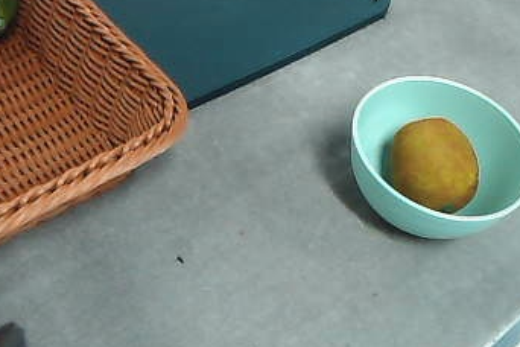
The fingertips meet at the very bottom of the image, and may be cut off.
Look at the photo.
lateral correction for the wicker basket seen at <15, 133> (centimetres): left by 17
the bowl seen at <499, 194> lateral offset from jaws (centimetres): right by 14
remaining stroke from the gripper tips to the bowl seen at <499, 194> (centimetres): 32
